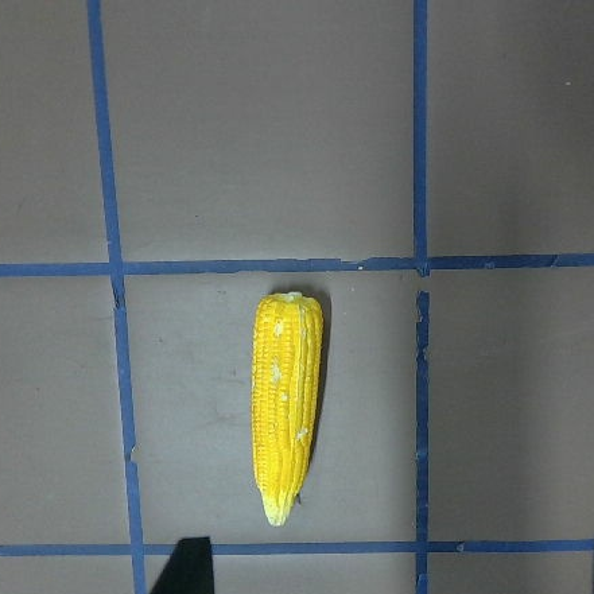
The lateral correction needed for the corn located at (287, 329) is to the left.
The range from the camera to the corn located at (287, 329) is 453 millimeters.
